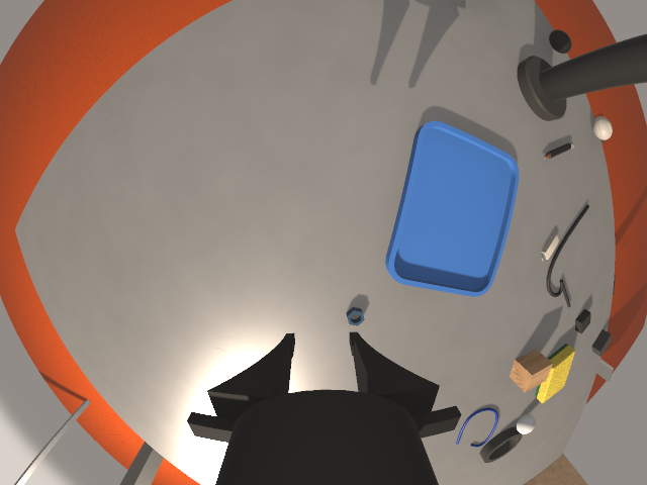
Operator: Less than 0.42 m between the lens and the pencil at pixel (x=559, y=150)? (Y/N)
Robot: Y.
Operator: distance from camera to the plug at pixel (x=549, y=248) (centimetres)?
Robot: Somewhere near 23.5 cm.
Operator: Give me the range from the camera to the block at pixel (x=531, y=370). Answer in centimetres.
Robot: 24.1 cm, roughly.
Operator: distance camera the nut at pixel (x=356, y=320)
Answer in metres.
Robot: About 0.245 m.
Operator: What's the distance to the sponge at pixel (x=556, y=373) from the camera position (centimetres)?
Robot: About 26.2 cm from the camera.
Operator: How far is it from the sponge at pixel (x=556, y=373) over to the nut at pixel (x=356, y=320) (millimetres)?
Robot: Straight line: 405 mm.
